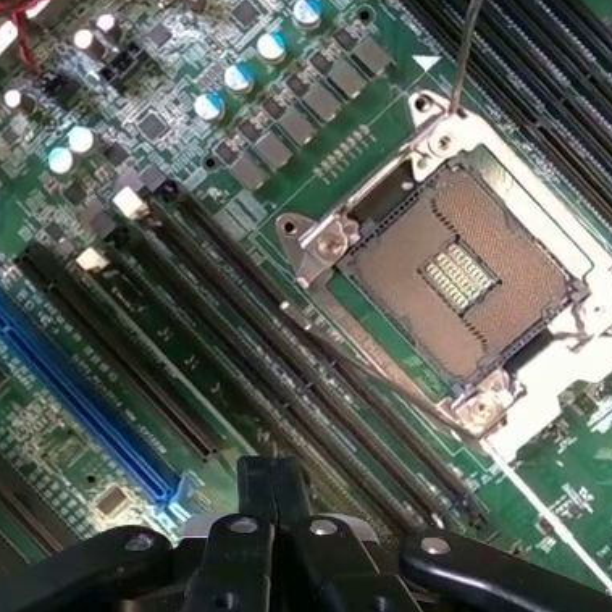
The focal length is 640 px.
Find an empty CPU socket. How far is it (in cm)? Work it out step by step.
Location: (452, 267)
Endpoints: (371, 171), (564, 391)
Size in the image = sqrt((564 - 371)^2 + (391 - 171)^2) = 293 px
Real size ≈ 8.8 cm
Depth = focal length * real size / size in the image = 640 * 8.8 / 293 = 19.2 cm
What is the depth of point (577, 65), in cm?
19.1
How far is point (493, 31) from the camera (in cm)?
19.0
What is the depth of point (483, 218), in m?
0.198
